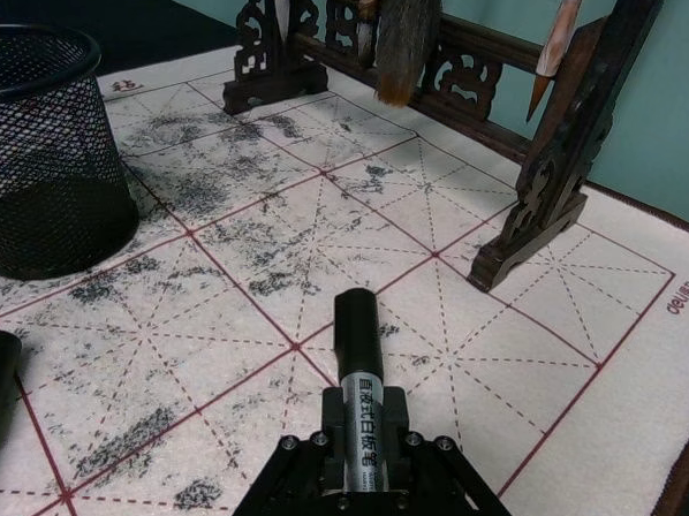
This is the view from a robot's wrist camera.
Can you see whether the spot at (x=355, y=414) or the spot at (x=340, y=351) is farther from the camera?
Probably the spot at (x=340, y=351).

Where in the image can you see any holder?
(x=45, y=154)

